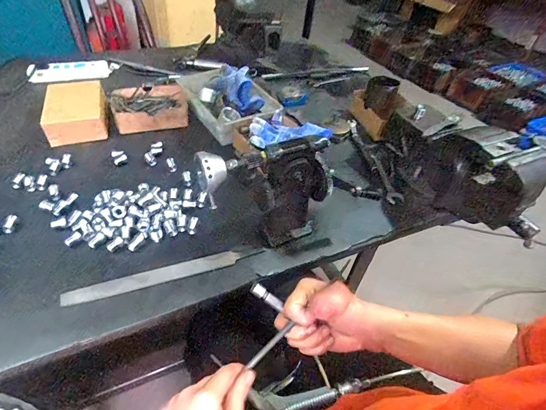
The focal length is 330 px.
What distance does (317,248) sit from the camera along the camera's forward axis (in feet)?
1.870

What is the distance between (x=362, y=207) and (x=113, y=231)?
1.452 feet

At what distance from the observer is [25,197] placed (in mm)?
562

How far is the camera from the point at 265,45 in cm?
116.1

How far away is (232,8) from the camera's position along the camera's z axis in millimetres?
1104

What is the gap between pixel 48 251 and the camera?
491mm

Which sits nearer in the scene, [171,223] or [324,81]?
[171,223]

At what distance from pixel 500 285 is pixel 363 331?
4.308ft

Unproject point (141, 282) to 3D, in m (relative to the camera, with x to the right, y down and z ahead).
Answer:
(-0.196, 0.115, 0.472)

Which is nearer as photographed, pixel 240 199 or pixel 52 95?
pixel 240 199

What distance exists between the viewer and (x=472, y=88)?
2270 millimetres

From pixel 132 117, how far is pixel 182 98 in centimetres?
15.9

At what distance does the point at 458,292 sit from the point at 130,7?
2055 mm

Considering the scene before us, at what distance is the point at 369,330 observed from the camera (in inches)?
13.80

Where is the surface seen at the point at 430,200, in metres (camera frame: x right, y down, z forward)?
(0.306, -0.009, 0.658)

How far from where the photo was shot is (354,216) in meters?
0.611

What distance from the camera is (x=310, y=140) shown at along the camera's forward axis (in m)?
0.490

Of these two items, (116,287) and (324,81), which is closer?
(116,287)

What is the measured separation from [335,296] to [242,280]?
0.201 m

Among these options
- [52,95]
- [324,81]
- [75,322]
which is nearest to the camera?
[75,322]

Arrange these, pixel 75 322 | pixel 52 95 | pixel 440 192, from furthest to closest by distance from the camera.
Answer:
pixel 52 95, pixel 440 192, pixel 75 322

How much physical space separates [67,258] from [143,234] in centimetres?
11.8

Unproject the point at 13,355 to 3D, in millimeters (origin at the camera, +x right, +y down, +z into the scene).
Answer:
(-330, 191, 393)
